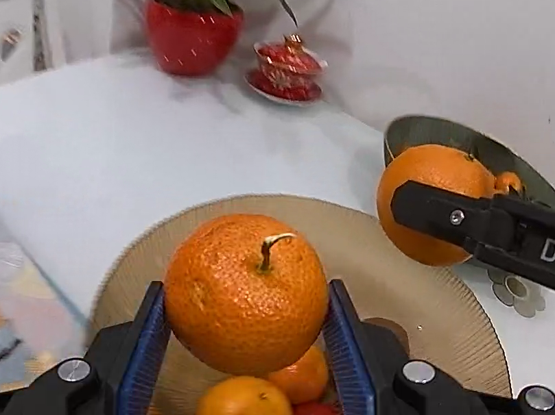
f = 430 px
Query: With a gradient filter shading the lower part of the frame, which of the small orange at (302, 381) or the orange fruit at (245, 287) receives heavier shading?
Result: the small orange
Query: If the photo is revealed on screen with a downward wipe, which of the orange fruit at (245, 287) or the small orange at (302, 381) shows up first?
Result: the orange fruit
